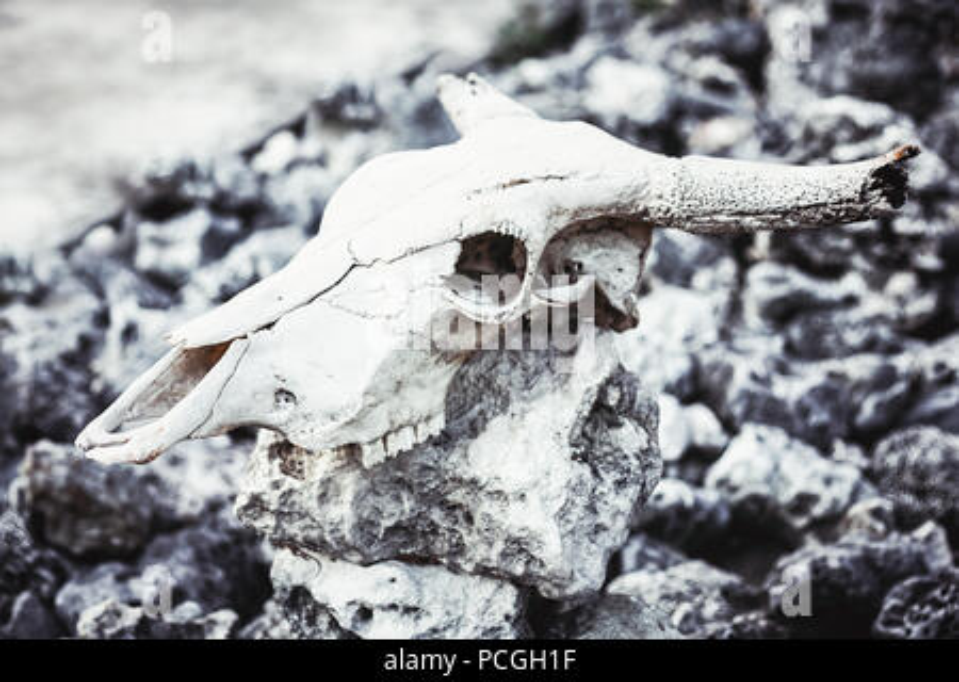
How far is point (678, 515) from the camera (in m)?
4.035
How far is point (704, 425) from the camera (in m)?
4.375
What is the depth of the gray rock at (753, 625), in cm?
344.9
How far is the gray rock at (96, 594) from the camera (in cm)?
359.2
